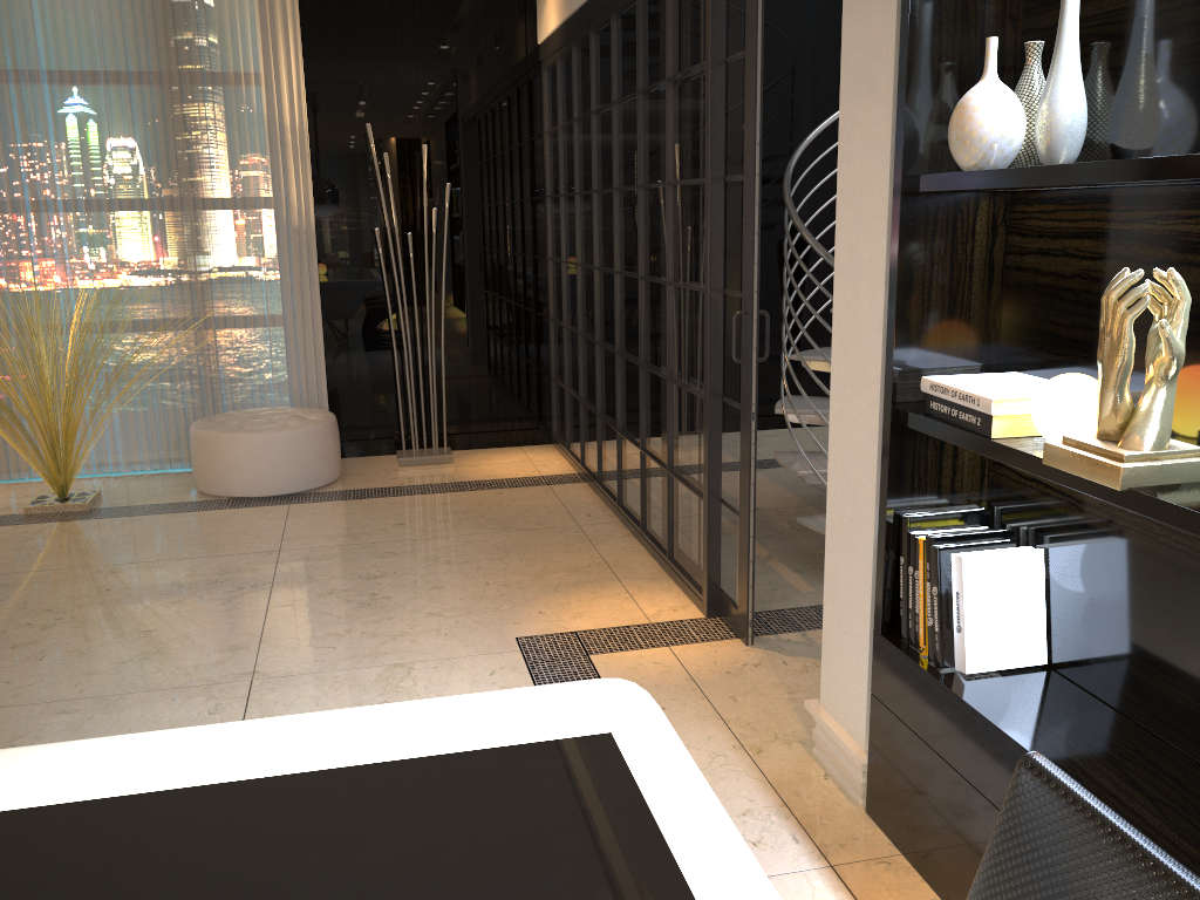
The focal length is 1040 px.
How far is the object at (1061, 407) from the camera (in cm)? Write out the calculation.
Opposite edges: (1057, 375), (1057, 442)
Physical span ≈ 11.4 cm
Apparent span = 442 − 375 = 67 px
Depth = focal length × physical span ÷ apparent span = 1040 × 11.4 ÷ 67 = 177.0 cm
